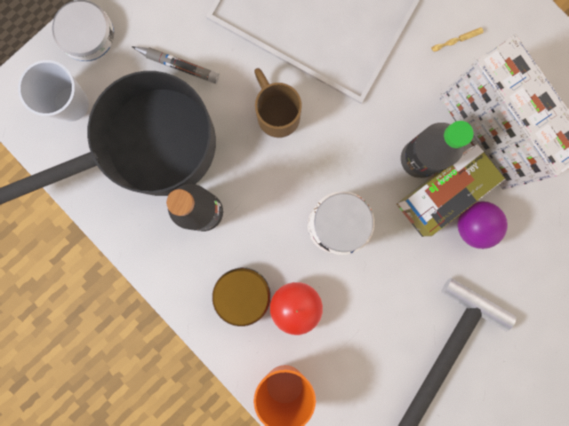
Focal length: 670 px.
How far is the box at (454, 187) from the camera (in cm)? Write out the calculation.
Real size: about 14.0 cm
Endpoints: (411, 222), (490, 160)
Apparent size = sqrt((490 - 411)^2 + (222 - 160)^2) = 100 px
Distance = focal length * real size / apparent size = 670 * 14.0 / 100 = 93.8 cm
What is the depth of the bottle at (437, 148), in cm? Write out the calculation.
Real size: about 5.6 cm
Endpoints: (424, 130), (450, 165)
Apparent size = sqrt((450 - 424)^2 + (165 - 130)^2) = 44 px
Distance = focal length * real size / apparent size = 670 * 5.6 / 44 = 85.3 cm
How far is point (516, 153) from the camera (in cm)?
87.7
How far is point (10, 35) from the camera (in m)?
1.220
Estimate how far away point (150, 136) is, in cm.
100.7
